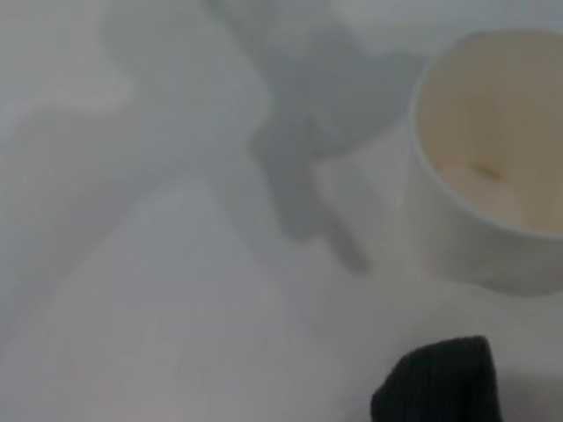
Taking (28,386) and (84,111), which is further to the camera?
(84,111)

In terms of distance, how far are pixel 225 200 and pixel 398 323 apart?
0.096 metres

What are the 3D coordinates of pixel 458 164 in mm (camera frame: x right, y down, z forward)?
(79, -22, 248)

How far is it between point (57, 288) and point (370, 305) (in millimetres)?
137

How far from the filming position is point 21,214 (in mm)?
249

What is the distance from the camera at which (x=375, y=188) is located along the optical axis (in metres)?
0.253

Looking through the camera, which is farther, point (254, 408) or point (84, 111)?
point (84, 111)

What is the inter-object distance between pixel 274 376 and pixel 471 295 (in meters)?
0.092

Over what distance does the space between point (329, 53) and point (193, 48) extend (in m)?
0.072

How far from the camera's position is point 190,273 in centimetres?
23.7

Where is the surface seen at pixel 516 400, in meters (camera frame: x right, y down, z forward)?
(0.092, 0.076, 0.217)

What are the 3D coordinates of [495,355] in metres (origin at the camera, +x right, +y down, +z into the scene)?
(0.086, 0.060, 0.223)

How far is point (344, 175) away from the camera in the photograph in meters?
0.255

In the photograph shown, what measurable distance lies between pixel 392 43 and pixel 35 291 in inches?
8.37

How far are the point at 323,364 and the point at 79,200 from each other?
0.443ft

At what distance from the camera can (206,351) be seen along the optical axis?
22.5 cm

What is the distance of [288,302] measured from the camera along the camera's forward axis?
0.232 metres

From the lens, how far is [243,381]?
0.220 metres

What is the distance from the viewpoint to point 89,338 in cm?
22.7

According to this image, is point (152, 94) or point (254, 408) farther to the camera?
point (152, 94)

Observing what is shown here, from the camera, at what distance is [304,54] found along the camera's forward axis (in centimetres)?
28.1
